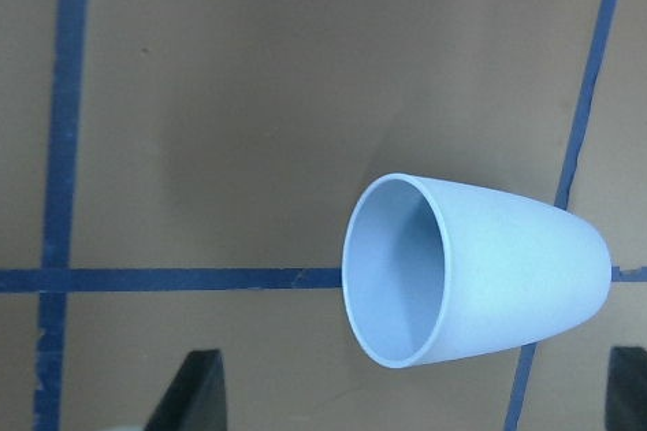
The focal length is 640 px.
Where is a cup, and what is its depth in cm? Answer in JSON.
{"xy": [458, 270], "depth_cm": 22.6}
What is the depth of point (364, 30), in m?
0.27
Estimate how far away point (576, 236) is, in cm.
28.1
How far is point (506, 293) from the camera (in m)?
0.24
